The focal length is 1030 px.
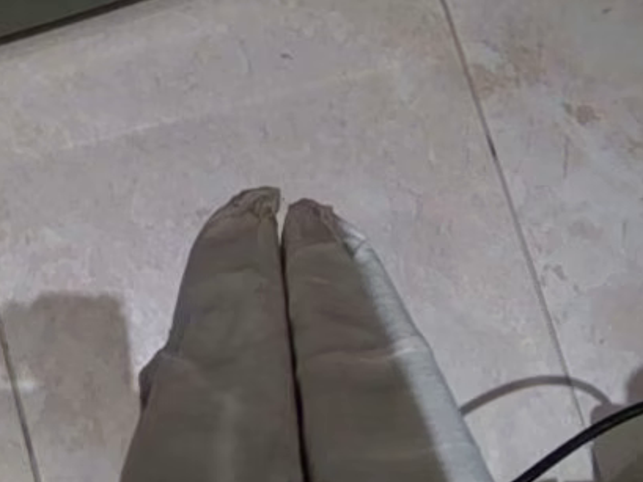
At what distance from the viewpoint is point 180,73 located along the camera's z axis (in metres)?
0.672

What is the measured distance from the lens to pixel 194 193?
65.8 cm

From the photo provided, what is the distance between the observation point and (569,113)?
2.309ft

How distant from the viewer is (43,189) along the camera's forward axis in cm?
64.3

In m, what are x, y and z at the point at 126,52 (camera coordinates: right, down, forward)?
(-0.127, -0.123, 0.670)

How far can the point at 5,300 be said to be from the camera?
62.4cm

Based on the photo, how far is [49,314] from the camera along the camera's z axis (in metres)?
0.626

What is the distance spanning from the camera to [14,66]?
2.154 ft

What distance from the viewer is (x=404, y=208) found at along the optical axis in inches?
26.54

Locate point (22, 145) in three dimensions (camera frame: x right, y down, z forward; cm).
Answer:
(-19.1, -6.2, 64.7)

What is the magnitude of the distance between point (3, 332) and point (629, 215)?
404mm

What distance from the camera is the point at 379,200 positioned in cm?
67.3

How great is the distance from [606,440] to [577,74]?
23.8 centimetres

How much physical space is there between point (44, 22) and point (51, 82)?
0.039 m

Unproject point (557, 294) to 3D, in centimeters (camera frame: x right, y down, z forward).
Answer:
(14.7, 3.4, 67.6)
